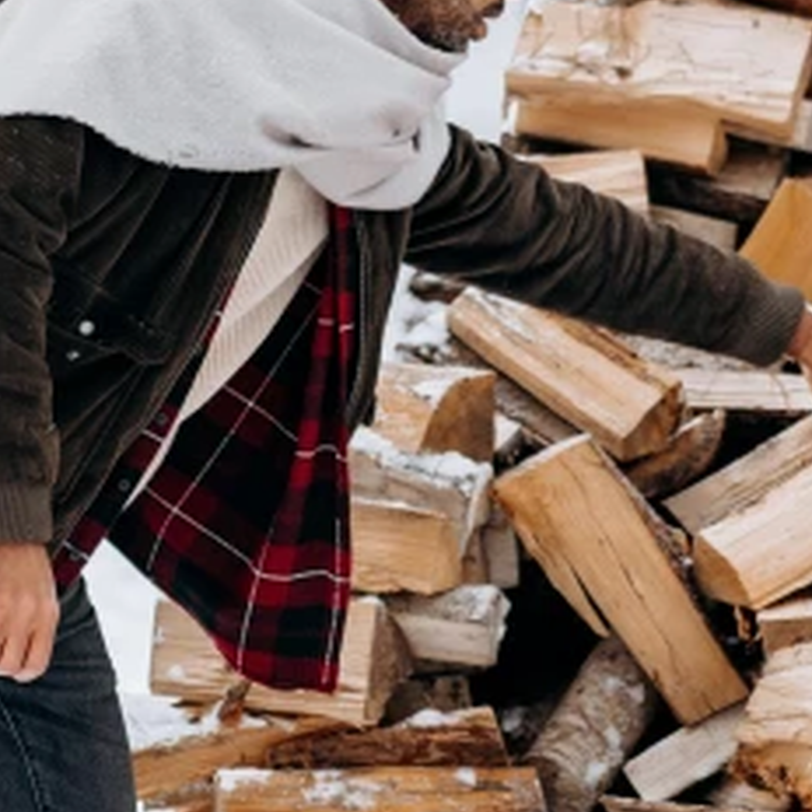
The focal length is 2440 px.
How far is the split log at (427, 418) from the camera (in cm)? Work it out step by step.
Edges: (374, 412), (495, 411)
Physical size: about 18.1 cm
Size in pixels = sqrt((495 - 374)^2 + (412 - 411)^2) = 121 px
Distance from the camera = focal length * physical size / size in pixels = 2440 * 18.1 / 121 = 365.0 cm
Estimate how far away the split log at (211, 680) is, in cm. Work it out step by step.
Edges: (150, 662), (410, 662)
Physical size: about 37.1 cm
Size in pixels = 410 - 150 = 260 px
Distance from the camera = focal length * physical size / size in pixels = 2440 * 37.1 / 260 = 348.2 cm
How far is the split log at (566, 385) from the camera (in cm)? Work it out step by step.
Edges: (465, 288), (671, 437)
Physical size: about 38.2 cm
Size in pixels = sqrt((671 - 465)^2 + (437 - 288)^2) = 254 px
Distance from the camera = focal length * physical size / size in pixels = 2440 * 38.2 / 254 = 367.0 cm
